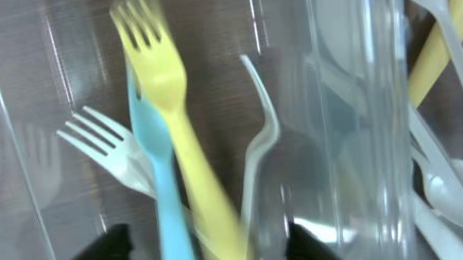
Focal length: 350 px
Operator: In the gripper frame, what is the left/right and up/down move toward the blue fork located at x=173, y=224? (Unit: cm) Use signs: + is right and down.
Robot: -2, 7
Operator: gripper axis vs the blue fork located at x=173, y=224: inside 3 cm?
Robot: no
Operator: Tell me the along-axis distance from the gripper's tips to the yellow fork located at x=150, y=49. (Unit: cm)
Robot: 11
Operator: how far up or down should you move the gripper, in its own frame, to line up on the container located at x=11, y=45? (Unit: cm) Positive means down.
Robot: -3
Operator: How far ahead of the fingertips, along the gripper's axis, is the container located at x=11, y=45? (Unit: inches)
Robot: 4
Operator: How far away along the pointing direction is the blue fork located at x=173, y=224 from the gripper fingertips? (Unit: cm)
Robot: 8
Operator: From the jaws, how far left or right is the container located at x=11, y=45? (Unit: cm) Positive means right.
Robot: -11
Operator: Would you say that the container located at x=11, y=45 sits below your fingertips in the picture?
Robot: no
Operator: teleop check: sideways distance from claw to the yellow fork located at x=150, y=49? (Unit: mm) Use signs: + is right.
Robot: -31
